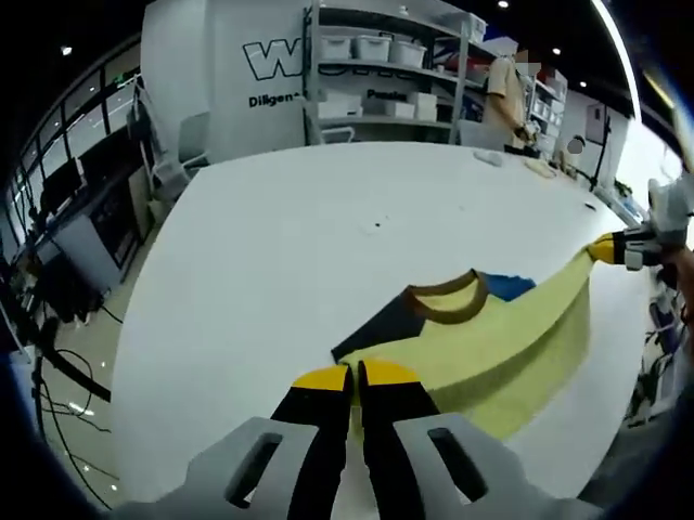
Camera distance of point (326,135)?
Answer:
Depth: 1.624 m.
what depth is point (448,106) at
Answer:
The depth is 2.200 m.
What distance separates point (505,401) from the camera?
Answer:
Estimated at 0.169 m.
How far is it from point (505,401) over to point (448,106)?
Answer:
Estimated: 3.064 m.
